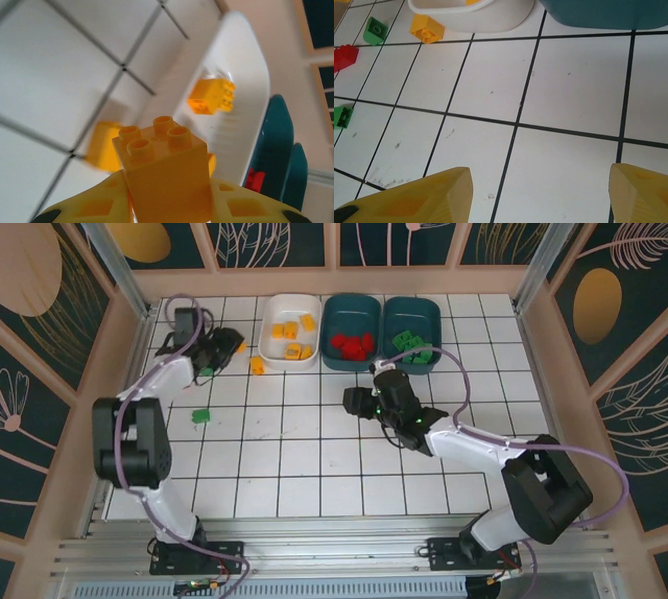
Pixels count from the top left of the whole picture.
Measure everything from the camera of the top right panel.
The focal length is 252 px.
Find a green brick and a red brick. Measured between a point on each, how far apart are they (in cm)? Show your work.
Green brick: at (376, 30), depth ≈ 42.6 cm
Red brick: at (343, 57), depth ≈ 42.8 cm
Difference in the image plane ≈ 7.5 cm
Depth difference = 42.8 - 42.6 = 0.2 cm
Total distance = √(difference in the image plane² + depth difference²) = √(7.5² + 0.2²) = 7.5 cm
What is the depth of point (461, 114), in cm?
28.6
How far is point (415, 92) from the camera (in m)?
0.336
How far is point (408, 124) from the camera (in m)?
0.318
